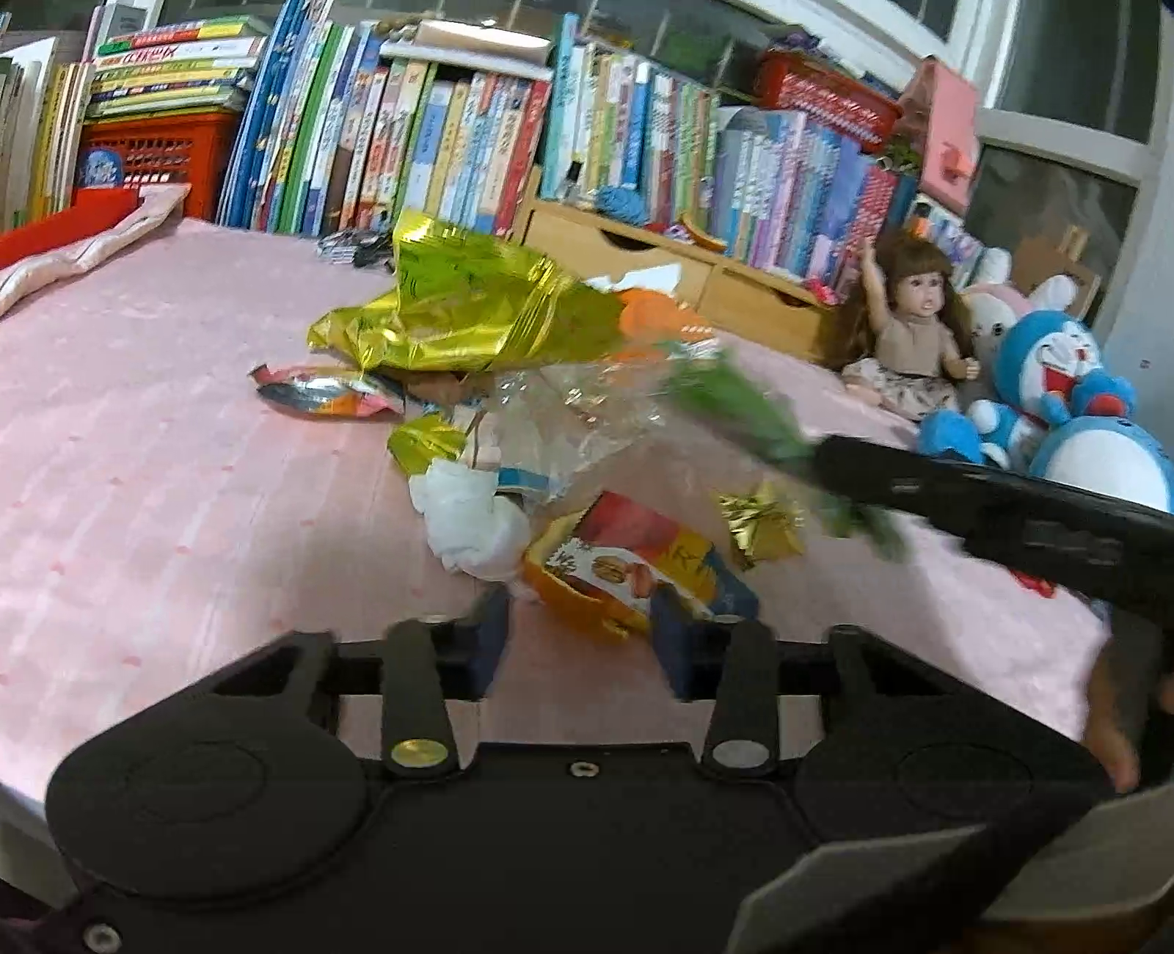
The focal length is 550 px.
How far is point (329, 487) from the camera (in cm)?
20.4
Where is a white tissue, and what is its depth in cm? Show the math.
Pixel: (477, 521)
Edge pixels: (429, 467), (514, 580)
Span in the image = sqrt((514 - 429)**2 + (580 - 467)**2) = 141 px
Real span ~ 5.2 cm
Depth = focal length * real span / span in the image = 550 * 5.2 / 141 = 20.3 cm
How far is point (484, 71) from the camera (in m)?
0.50
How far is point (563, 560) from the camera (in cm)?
18.2
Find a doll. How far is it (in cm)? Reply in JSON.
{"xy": [917, 323], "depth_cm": 59.1}
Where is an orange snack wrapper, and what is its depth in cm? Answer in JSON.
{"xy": [624, 572], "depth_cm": 18.3}
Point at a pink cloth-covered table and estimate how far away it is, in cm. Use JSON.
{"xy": [147, 477], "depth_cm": 16.9}
